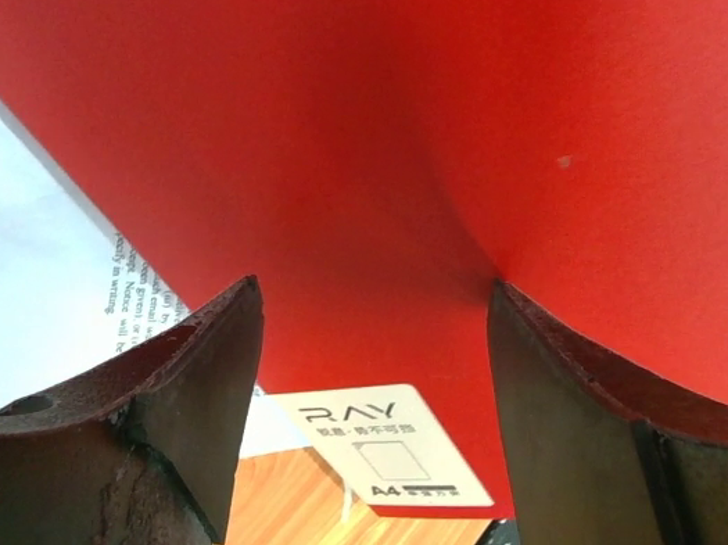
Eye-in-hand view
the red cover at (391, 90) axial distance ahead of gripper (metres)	0.016
